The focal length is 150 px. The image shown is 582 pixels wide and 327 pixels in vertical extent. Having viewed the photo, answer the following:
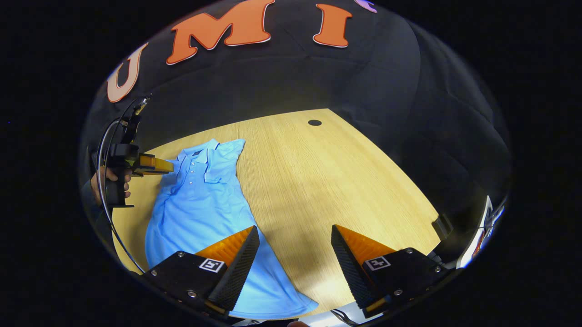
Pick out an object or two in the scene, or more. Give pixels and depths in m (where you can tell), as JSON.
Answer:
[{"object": "cable", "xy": [101, 150]}, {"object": "light blue polo shirt", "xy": [195, 204], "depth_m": 0.269}, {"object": "wooden table", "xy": [318, 181], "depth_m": 0.312}]

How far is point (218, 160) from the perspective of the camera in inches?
14.73

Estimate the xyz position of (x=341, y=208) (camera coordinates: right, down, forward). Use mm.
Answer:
(95, 90, 261)

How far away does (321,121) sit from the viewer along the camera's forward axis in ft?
1.730

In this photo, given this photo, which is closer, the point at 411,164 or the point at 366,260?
the point at 366,260

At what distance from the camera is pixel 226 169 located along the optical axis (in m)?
0.344

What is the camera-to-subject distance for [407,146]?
22.19 inches

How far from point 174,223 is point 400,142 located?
3.050 ft

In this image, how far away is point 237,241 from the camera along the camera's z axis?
0.105 metres

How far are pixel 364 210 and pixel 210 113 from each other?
608mm

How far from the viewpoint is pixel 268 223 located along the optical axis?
0.800 feet

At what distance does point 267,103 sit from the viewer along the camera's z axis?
1.674 feet

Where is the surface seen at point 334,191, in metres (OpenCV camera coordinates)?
(0.088, 0.057, 0.292)

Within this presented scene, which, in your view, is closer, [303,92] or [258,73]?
[258,73]

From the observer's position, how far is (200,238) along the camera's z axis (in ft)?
0.678

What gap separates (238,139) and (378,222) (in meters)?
0.457

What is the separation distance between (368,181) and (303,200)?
0.523 feet

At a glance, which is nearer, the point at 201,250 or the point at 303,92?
the point at 201,250
